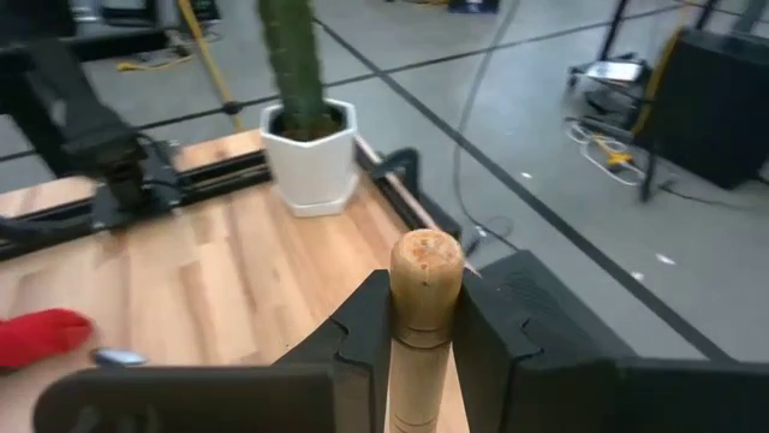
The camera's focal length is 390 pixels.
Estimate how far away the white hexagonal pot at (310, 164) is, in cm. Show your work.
Physical size ≈ 12.3 cm
Edge pixels: (269, 163), (354, 153)
Size in pixels = √((354 - 269)² + (163 - 153)²) = 86 px
Depth = focal length × physical size / size in pixels = 390 × 12.3 / 86 = 55.8 cm
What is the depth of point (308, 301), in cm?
49.9
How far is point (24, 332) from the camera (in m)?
0.41
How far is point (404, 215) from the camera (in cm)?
60.1
